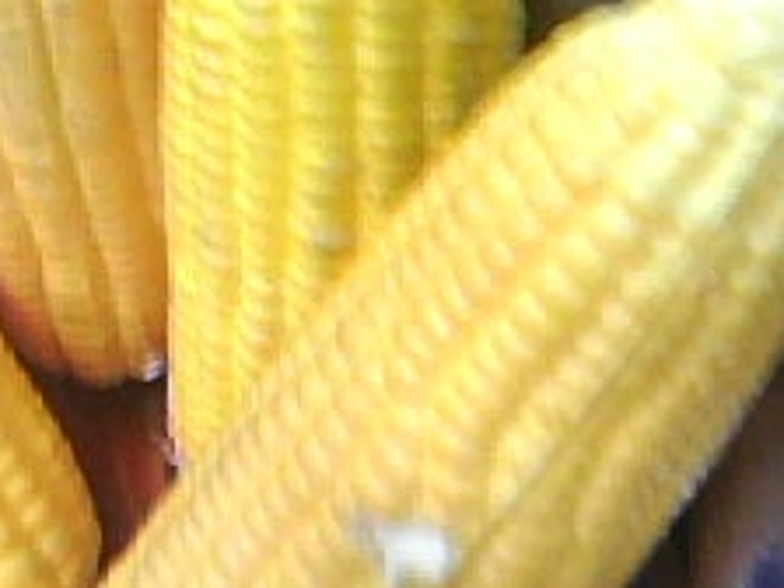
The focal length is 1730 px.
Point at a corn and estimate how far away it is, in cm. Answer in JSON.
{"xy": [470, 446], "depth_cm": 18.7}
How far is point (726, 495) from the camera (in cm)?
20.7
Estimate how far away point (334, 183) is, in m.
0.218
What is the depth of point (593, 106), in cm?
18.2
